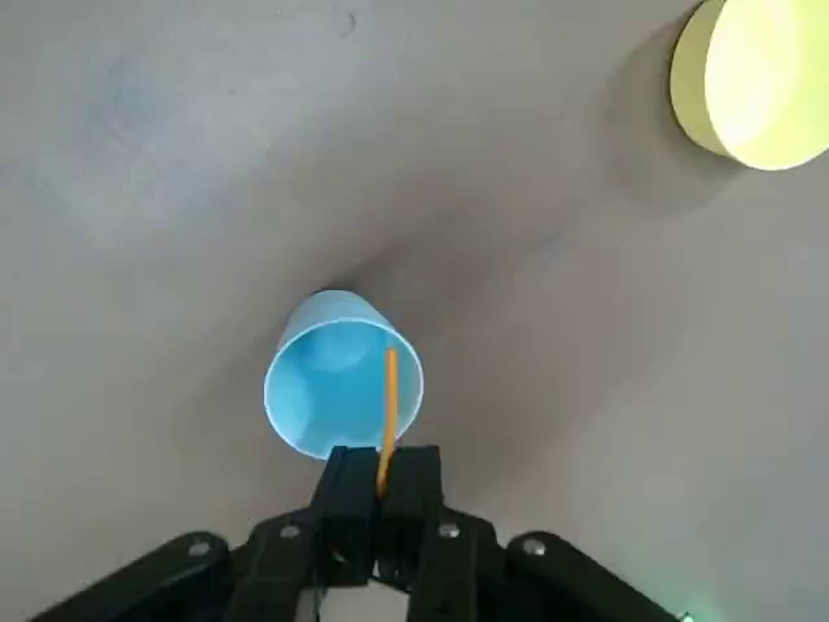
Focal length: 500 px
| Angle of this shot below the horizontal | 68 deg |
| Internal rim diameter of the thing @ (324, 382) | 71 millimetres |
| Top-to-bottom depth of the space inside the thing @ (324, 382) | 73 millimetres |
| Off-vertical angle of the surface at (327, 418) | 6 deg |
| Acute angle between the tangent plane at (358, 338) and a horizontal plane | 13 deg |
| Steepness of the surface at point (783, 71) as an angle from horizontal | 11 deg |
